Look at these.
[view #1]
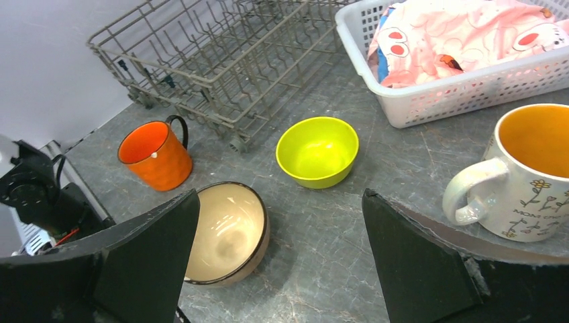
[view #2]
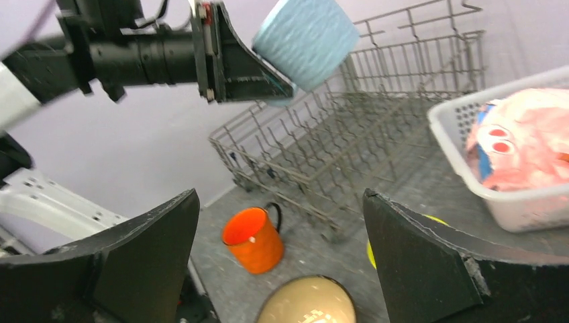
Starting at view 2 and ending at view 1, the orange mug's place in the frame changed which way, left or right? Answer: left
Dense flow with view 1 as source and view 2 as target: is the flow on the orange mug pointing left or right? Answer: right
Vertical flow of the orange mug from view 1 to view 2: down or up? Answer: down
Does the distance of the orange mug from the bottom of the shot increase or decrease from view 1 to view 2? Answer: decrease
